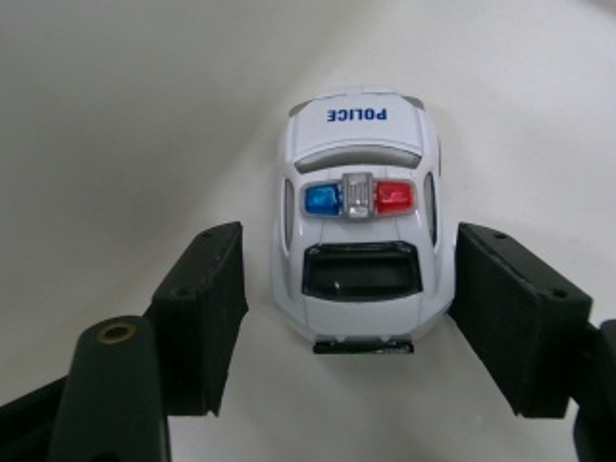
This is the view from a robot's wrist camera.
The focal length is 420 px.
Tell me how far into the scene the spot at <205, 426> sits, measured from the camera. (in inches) 4.4
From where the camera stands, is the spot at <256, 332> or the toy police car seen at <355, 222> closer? toy police car seen at <355, 222>
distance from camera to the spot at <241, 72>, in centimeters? 10.4
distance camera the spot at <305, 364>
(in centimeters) 11.3
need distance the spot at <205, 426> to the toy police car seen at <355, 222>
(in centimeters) 7.2
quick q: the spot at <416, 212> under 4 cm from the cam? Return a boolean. False
